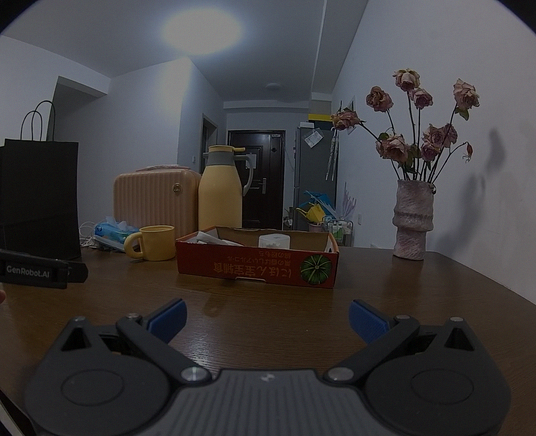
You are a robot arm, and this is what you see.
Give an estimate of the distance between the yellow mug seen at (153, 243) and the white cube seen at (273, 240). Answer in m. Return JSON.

{"answer_m": 0.309}

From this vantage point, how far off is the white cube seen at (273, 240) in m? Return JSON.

{"answer_m": 0.487}

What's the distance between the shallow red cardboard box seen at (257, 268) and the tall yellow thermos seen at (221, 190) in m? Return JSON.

{"answer_m": 0.334}

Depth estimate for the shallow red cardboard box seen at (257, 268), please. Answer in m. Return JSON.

{"answer_m": 0.475}

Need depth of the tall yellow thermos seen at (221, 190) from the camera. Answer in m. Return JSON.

{"answer_m": 0.715}

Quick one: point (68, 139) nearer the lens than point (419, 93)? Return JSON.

{"answer": false}

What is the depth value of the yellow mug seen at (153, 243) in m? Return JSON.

{"answer_m": 0.574}

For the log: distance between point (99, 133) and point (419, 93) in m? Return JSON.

{"answer_m": 3.877}

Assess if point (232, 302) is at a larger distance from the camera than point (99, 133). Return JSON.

{"answer": false}

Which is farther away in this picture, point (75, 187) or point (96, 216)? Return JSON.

{"answer": "point (96, 216)"}

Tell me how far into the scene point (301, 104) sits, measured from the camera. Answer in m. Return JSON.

{"answer_m": 4.324}

